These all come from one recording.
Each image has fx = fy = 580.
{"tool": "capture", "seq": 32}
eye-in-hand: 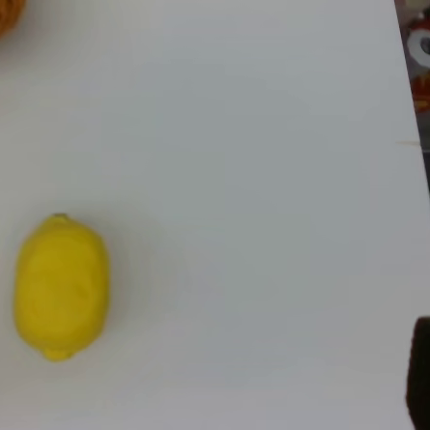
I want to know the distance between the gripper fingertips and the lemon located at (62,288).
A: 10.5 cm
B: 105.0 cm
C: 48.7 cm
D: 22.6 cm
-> D: 22.6 cm
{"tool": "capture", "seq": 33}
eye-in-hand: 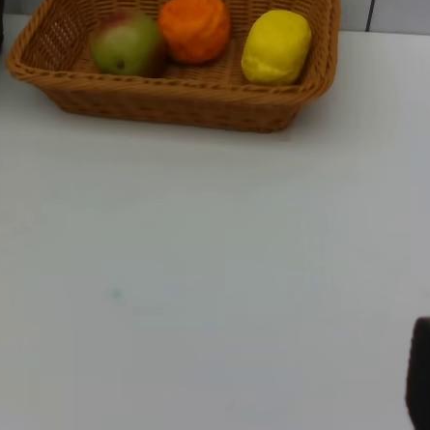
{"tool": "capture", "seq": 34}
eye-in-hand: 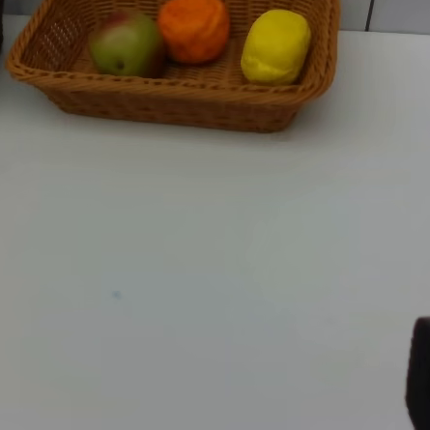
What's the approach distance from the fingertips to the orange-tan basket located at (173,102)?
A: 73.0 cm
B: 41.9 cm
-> B: 41.9 cm
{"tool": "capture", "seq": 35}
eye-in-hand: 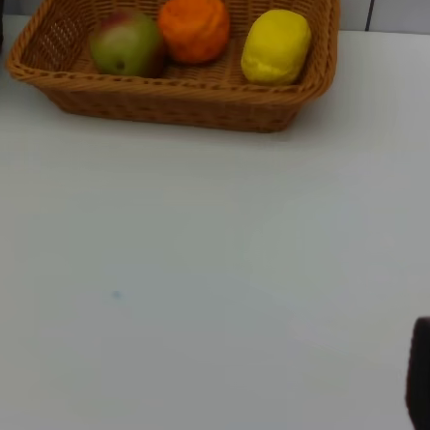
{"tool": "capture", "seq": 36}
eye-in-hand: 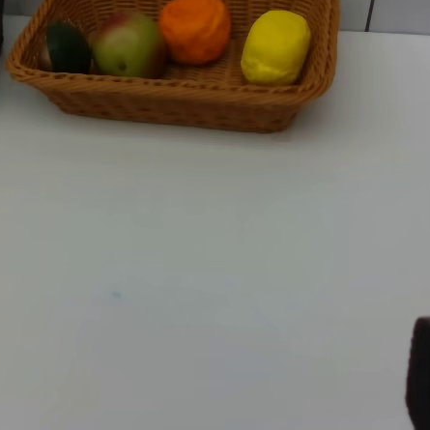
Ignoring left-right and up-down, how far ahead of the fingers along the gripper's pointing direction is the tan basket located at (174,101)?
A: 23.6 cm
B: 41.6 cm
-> B: 41.6 cm
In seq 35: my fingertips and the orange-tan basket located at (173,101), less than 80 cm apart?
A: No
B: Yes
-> B: Yes
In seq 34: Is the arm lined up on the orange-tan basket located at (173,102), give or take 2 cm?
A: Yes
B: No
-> B: No
